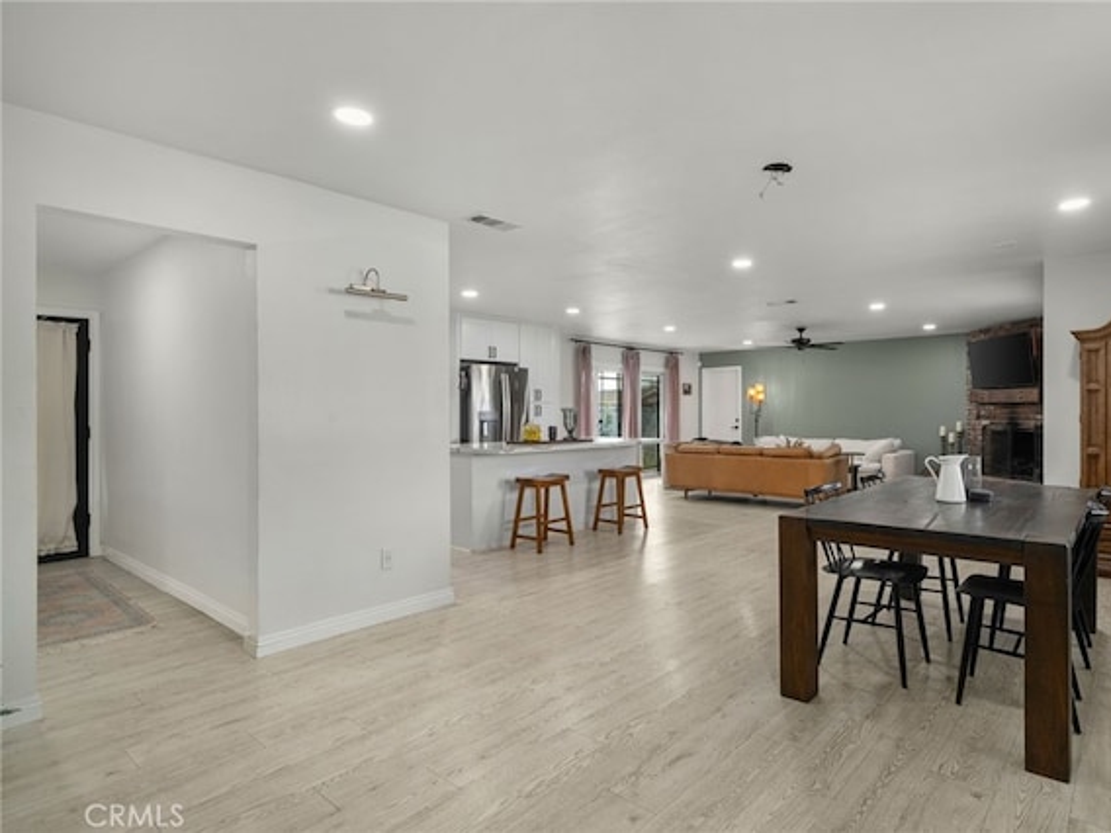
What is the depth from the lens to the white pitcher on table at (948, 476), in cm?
334.8
